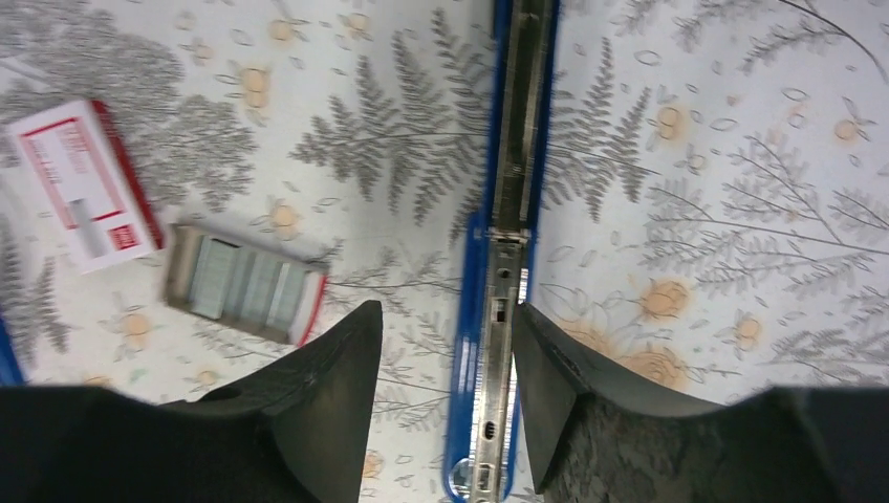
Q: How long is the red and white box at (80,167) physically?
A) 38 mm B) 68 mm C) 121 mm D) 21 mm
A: B
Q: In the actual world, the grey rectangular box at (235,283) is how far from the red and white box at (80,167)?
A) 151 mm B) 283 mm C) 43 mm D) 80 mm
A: D
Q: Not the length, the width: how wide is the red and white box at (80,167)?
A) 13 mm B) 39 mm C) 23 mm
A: B
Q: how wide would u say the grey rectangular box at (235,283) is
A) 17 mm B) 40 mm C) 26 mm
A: B
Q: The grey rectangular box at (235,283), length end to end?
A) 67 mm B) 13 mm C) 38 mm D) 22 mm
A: A
